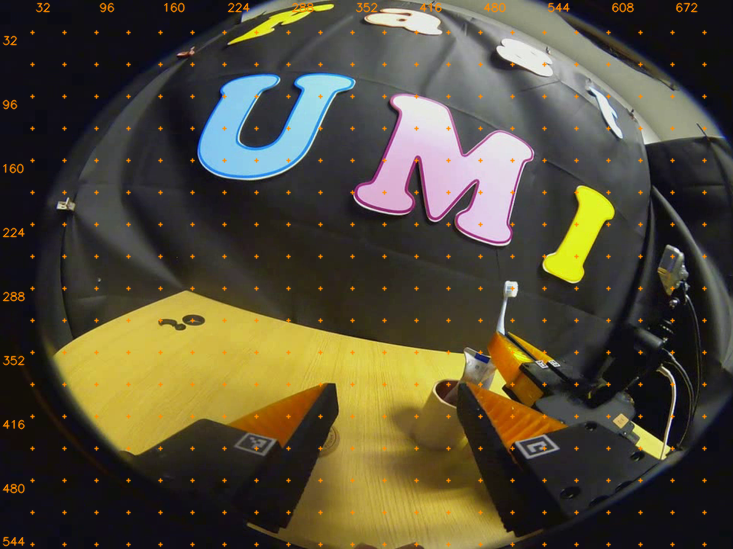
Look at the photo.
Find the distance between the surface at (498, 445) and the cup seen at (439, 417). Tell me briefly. It's about 22.2cm.
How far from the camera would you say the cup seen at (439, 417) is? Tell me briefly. 24.8cm, roughly.
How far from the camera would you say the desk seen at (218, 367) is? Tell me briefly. The depth is 32.4cm.
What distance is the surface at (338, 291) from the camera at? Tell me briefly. Looks like 54.3cm.
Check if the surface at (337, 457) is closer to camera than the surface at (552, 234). yes
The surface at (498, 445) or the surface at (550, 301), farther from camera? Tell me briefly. I'd go with the surface at (550, 301).
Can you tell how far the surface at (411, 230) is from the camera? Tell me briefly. I'd say 49.1cm.
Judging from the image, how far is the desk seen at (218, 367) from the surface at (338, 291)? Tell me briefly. roughly 31.4cm
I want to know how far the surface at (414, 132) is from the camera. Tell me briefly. 41.8cm from the camera.
